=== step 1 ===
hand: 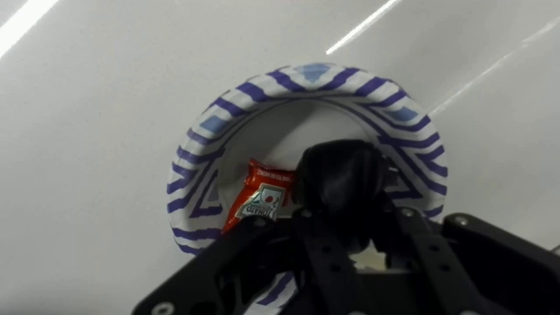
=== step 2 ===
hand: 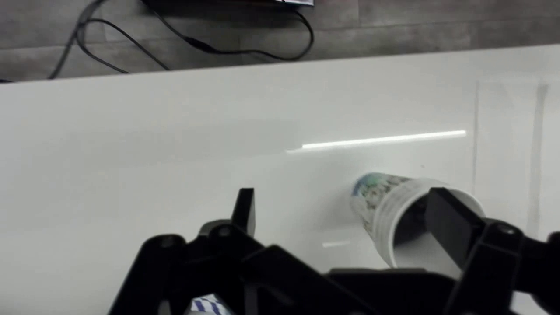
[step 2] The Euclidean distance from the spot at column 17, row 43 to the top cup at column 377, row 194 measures 141 centimetres.
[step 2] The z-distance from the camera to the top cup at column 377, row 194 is 30 centimetres.
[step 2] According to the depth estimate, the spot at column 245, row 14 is 123 centimetres from the camera.
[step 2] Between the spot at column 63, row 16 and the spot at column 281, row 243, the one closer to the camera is the spot at column 281, row 243.
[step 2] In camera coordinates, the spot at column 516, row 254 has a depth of 9 centimetres.
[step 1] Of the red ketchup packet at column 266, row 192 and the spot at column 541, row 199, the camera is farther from the spot at column 541, row 199.
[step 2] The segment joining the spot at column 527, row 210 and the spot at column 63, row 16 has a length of 144 centimetres.
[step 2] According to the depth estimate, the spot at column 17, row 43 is 115 centimetres from the camera.
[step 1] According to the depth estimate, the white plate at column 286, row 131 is 23 centimetres from the camera.
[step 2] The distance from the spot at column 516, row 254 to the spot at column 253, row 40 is 126 centimetres.
